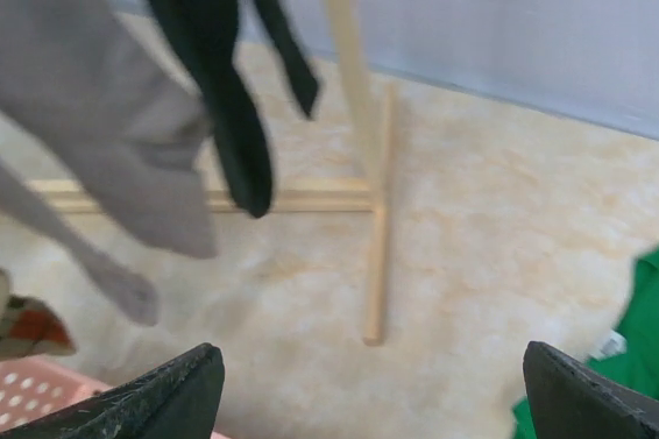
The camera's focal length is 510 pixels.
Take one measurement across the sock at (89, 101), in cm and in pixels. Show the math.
Real span ~ 6.8 cm
Edge pixels: (49, 147), (140, 45)
Span in the image = sqrt((140 - 49)**2 + (147 - 45)**2) = 137 px
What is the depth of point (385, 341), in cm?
43.3
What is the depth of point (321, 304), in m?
0.452
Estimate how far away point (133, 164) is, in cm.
27.3
